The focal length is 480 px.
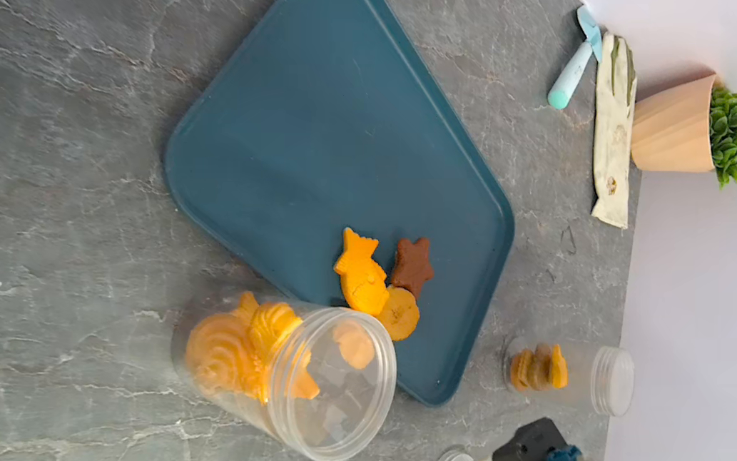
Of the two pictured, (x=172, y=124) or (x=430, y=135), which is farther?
(x=430, y=135)

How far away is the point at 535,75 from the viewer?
21.99 inches

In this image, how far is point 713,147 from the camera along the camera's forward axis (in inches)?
26.44

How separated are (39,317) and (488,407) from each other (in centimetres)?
39.4

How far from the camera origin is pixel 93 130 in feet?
0.875

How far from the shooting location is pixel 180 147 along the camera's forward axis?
293 millimetres

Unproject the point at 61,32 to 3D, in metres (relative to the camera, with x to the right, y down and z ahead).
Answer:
(-0.145, -0.087, 0.261)

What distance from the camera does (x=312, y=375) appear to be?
20.1cm

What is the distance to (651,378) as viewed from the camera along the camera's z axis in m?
0.734

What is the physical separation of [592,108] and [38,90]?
62.9 cm

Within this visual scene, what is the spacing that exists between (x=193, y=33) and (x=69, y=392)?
0.194 meters

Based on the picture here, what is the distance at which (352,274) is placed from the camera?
1.149 feet

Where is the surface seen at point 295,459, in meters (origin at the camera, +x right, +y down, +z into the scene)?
(-0.050, 0.151, 0.332)

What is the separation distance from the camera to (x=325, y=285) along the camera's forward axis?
352 mm

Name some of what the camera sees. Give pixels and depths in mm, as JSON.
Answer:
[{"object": "blue tray", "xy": [300, 118], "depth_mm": 345}]

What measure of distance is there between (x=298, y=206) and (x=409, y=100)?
139 millimetres

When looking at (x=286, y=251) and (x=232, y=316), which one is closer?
(x=232, y=316)

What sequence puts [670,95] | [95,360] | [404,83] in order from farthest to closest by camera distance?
[670,95] → [404,83] → [95,360]
